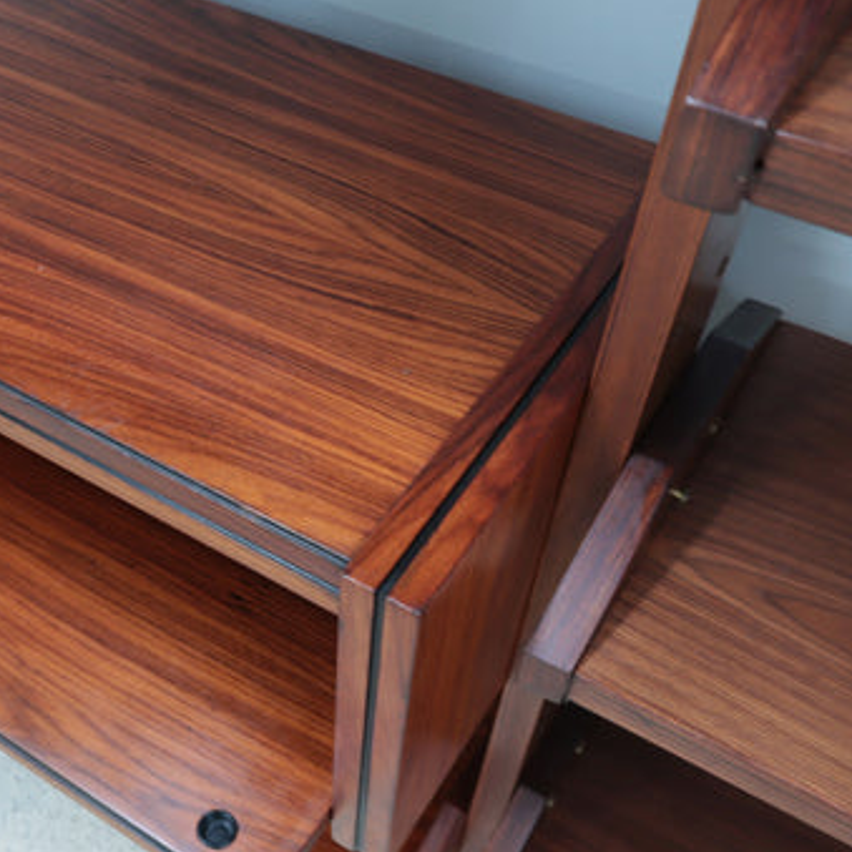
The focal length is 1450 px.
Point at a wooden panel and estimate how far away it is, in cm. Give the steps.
Position in the image: (458, 614)
Edge pixels: (358, 845), (594, 312)
Size in pixels = sqrt((594 - 358)**2 + (845 - 312)**2) = 583 px
Real size ~ 42.0 cm
Depth = focal length * real size / size in pixels = 1450 * 42.0 / 583 = 104.5 cm
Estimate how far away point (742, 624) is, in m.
1.055
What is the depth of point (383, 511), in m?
1.015
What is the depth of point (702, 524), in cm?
111.2
